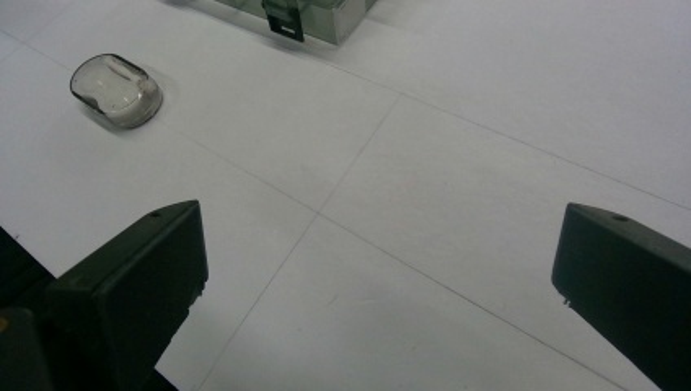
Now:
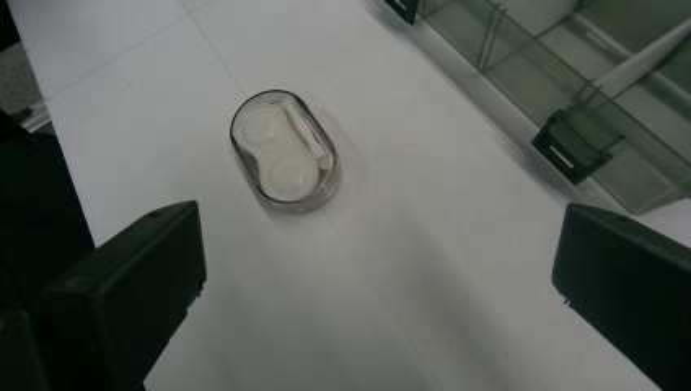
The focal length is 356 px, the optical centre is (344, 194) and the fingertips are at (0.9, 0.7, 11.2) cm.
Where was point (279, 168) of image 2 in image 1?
[112, 97]
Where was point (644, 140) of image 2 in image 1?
out of view
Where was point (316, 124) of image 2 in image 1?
[131, 65]
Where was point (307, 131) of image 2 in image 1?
[125, 71]
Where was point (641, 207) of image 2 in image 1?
[336, 38]
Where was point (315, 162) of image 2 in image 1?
[136, 85]
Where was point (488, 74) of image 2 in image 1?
[243, 7]
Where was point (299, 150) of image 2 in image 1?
[123, 83]
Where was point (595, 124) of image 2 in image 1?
out of view
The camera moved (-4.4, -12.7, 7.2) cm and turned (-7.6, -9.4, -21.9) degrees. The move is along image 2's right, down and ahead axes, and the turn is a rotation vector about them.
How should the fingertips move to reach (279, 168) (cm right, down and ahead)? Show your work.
Same point in image 1: (112, 97)
Lens distortion: small
Without the rotation = (112, 97) rotated by (7.6, 9.4, 21.9) degrees = (234, -14)
Parallax in y = -14 - 168 = -182 px
Pixels from centre = -14 - 194 = -208 px
Depth = (focal length * move down - pixels from centre * move ahead) / parallax = (356 * (-12.7) - (-208) * 7.2) / (-182) = (-4521.2 - (-1497.6)) / (-182) = -3023.6 / (-182) = 16.6 cm
Right of the camera = (x - centre x) * depth / focal length = (279 - 344) * 16.6 / 356 = -3.0 cm
Down from the camera = (y - centre y) * depth / focal length = (168 - 194) * 16.6 / 356 = -1.2 cm
From the fingertips = (right, down, depth) - fingertips = (-3.0, -1.2, 16.6) - (0.9, 0.7, 11.2) = (-3.9, -1.9, 5.4) cm
Between the fingers? no
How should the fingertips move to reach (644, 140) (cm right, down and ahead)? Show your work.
Same point in image 1: out of view, so can't triangulate
Depth by eye: about 11.9 cm
Right of the camera = (x - centre x) * depth / focal length = (644 - 344) * 11.9 / 356 = 10.0 cm
Down from the camera = (y - centre y) * depth / focal length = (140 - 194) * 11.9 / 356 = -1.8 cm
From the fingertips = (right, down, depth) - fingertips = (10.0, -1.8, 11.9) - (0.9, 0.7, 11.2) = (9.1, -2.5, 0.7) cm
Between the fingers? no
